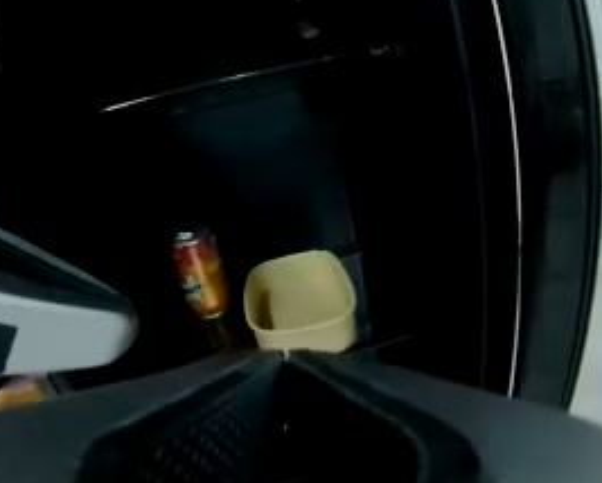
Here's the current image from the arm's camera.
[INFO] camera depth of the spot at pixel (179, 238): 0.413 m
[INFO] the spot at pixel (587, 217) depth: 0.159 m
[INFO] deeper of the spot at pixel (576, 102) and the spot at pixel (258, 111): the spot at pixel (258, 111)
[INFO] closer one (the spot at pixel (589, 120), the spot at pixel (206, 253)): the spot at pixel (589, 120)
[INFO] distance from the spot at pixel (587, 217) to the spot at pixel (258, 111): 0.381 m
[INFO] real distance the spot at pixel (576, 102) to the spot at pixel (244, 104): 0.372 m
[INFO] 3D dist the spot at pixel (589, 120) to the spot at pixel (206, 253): 0.400 m
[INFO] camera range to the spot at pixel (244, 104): 0.419 m
